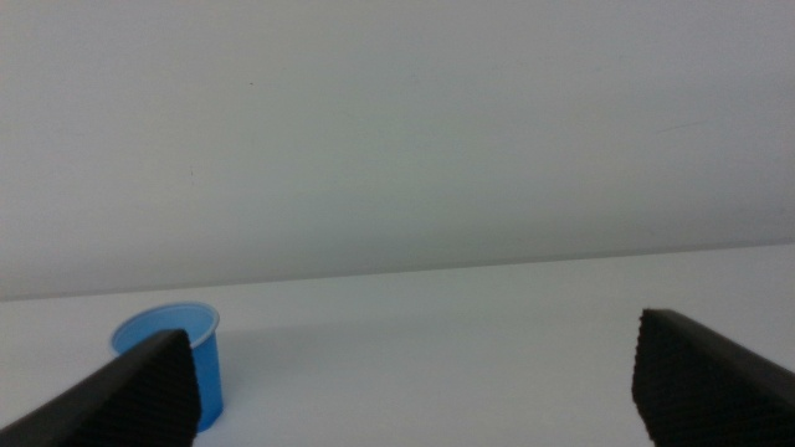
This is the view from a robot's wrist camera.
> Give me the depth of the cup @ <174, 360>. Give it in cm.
11.0 centimetres.
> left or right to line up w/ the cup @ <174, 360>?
Left.
